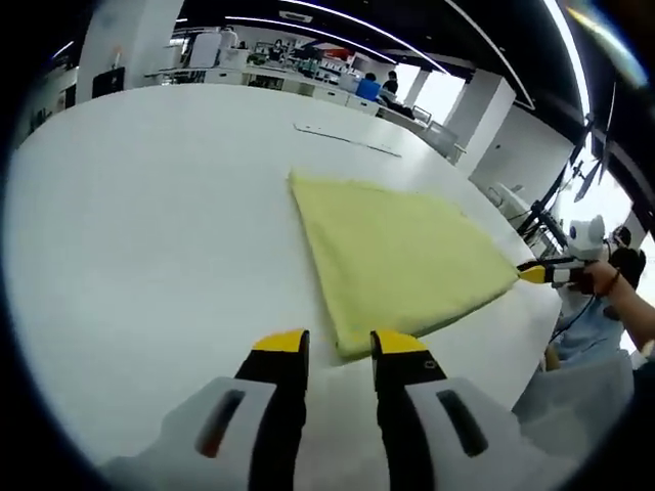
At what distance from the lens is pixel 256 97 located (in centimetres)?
55.5

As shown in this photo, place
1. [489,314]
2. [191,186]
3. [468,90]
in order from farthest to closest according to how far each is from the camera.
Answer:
[468,90]
[489,314]
[191,186]

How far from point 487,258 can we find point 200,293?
15.35 inches

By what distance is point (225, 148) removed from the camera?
0.873 ft

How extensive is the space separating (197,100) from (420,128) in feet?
9.749

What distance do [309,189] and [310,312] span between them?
0.152 meters

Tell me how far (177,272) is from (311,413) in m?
0.134

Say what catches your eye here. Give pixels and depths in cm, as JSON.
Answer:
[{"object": "yellow garment", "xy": [405, 257], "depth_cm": 22.2}]

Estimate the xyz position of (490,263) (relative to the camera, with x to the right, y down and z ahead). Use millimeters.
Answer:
(254, 39, 292)

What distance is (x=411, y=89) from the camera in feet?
17.128

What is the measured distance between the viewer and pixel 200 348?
101 mm

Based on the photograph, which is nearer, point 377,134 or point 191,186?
point 191,186

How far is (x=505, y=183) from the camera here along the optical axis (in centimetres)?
368.4

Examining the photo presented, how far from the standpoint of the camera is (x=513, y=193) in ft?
6.293

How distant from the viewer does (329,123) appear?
534mm

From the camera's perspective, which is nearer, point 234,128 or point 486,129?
point 234,128

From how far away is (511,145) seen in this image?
11.242 feet

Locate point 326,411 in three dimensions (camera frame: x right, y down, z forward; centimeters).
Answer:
(-0.6, 10.6, 10.2)
